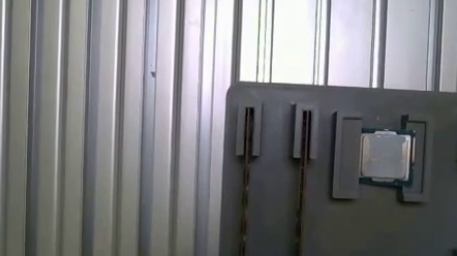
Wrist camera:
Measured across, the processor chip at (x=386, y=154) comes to 3.3 cm.
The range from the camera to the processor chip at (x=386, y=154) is 26.7 cm.
